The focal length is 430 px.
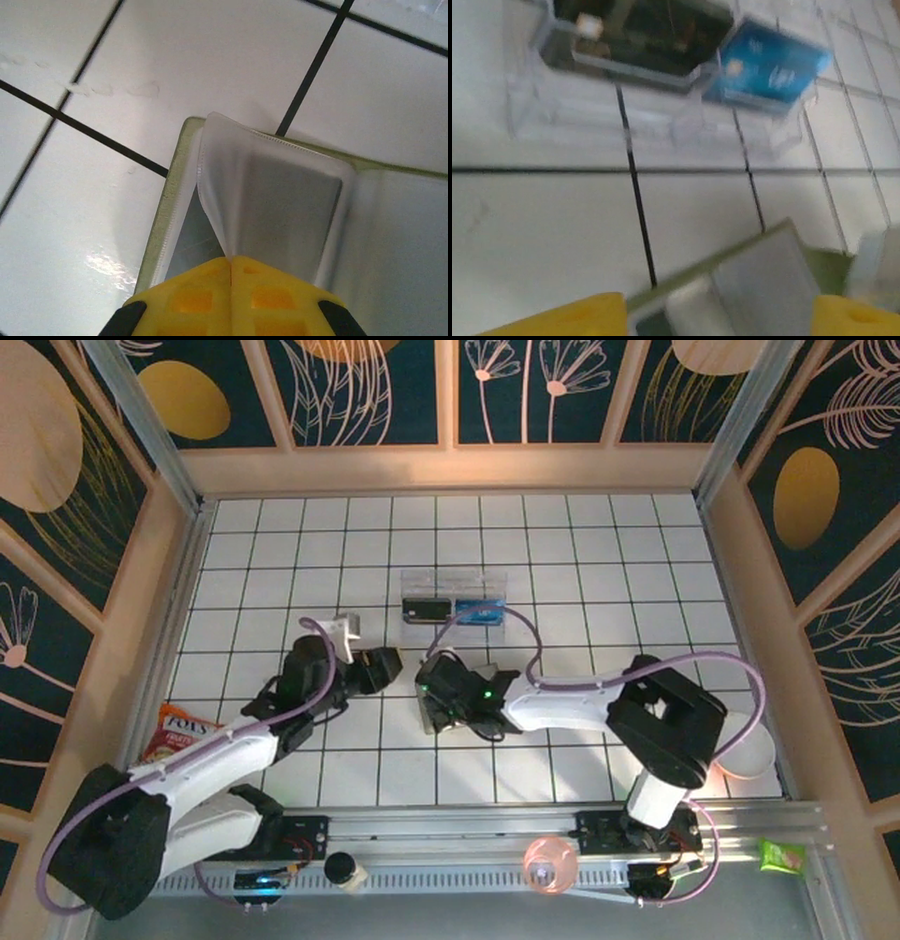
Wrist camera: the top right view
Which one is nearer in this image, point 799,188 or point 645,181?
point 645,181

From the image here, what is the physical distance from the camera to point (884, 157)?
0.465 metres

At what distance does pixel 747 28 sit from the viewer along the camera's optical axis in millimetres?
233

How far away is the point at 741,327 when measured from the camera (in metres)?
0.243

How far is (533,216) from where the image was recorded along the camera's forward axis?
0.200 meters

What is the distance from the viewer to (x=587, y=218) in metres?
0.216

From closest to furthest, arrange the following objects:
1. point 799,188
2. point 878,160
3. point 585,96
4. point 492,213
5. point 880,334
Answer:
point 880,334, point 492,213, point 585,96, point 799,188, point 878,160

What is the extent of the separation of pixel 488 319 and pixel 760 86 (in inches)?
7.78

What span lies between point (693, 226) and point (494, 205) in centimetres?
11.2

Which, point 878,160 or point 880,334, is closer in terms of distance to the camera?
point 880,334

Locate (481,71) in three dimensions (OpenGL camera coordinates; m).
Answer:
(-0.092, 0.046, -0.208)

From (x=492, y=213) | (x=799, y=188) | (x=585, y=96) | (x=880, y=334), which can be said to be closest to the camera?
(x=880, y=334)

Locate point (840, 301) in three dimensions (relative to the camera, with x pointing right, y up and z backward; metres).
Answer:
(0.033, -0.027, -0.083)

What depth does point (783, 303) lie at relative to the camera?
0.277 meters

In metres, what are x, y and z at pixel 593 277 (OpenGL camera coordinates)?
(-0.039, -0.052, -0.208)

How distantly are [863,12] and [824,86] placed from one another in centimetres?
23.9

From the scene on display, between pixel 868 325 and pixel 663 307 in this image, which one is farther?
pixel 663 307

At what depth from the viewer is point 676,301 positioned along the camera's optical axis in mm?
225

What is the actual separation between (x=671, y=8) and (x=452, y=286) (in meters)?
0.151

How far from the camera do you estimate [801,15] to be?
1.468 feet

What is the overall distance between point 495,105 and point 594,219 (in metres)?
0.072

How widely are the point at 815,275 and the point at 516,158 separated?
0.226 metres

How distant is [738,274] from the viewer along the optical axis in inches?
10.36
